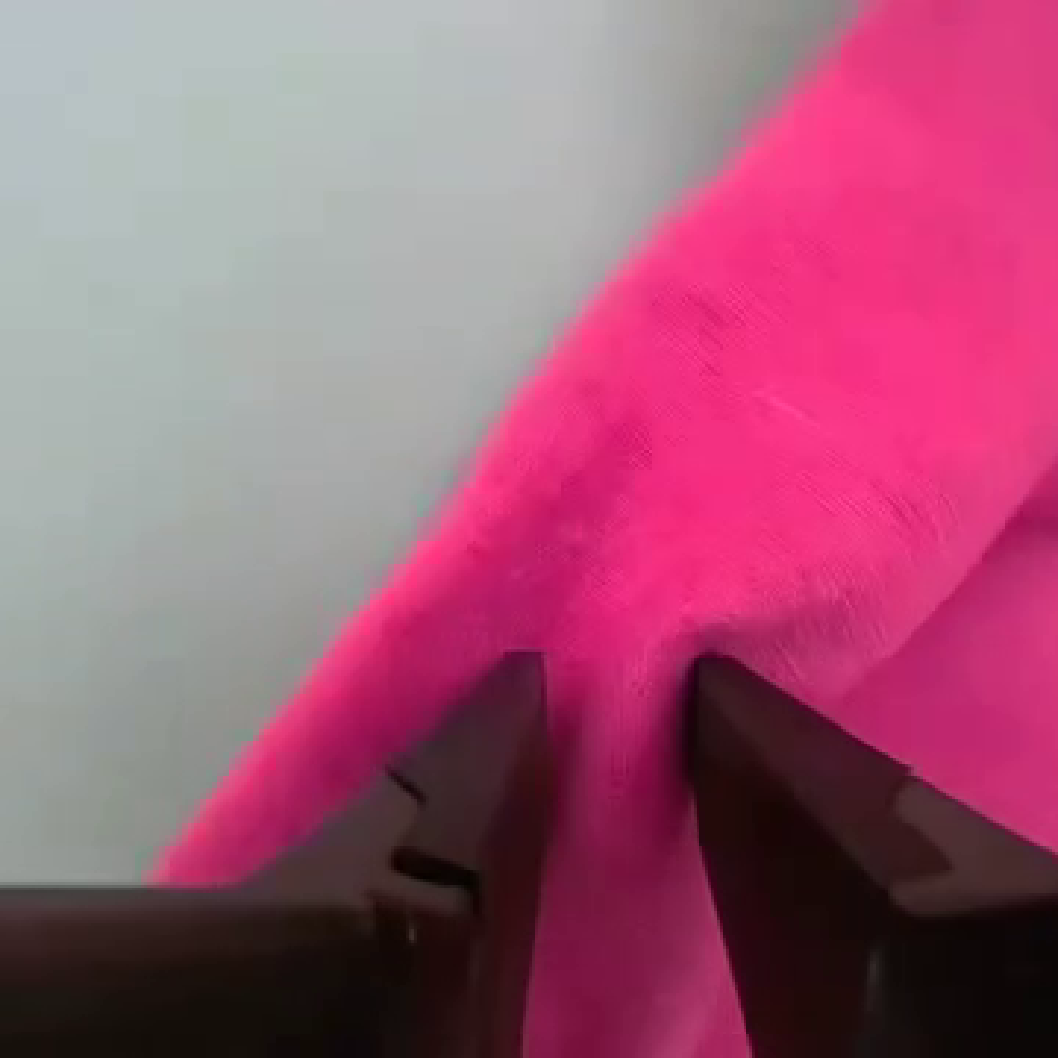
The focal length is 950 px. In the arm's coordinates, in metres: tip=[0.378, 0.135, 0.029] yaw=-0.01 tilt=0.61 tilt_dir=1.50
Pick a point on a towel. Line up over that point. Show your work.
Towel: pixel (606, 662)
Going straight down, the gripper lands at: (608, 696)
Error right in the picture ≈ 0.000 m
Error up in the picture ≈ 0.004 m
Picture right, in the arm's axes = (cos(yaw), sin(yaw)) = (cos(-0.01), sin(-0.01)) = (1.000, -0.010)
Picture up, in the arm's axes = (-sin(yaw), cos(yaw)) = (0.010, 1.000)
Move = error right × picture right + error up × picture up = 0.000 × (1.000, -0.010) + 0.004 × (0.010, 1.000) = (0.000, 0.004) m
Target = tip + move = (0.378, 0.135) + (0.000, 0.004) = (0.378, 0.139) m
Distance to move = √(0.000² + 0.004²) = 0.004 m
Already lined up (within 0.02 m)? 0.004 < 0.02, so yes
